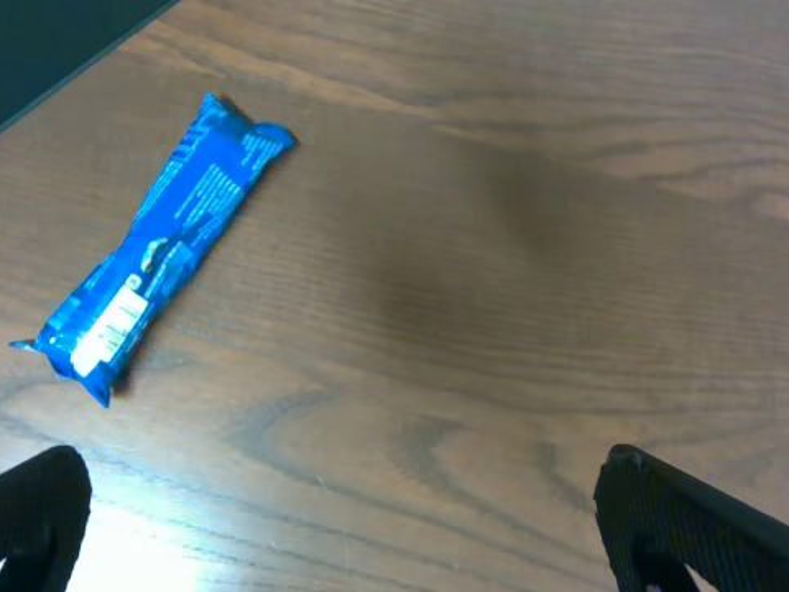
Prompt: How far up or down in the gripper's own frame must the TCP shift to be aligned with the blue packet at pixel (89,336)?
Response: Move 59 mm down.

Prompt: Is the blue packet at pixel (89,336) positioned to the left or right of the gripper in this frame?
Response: It's left for the blue packet at pixel (89,336).

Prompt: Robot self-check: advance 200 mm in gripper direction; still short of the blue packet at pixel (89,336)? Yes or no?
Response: No

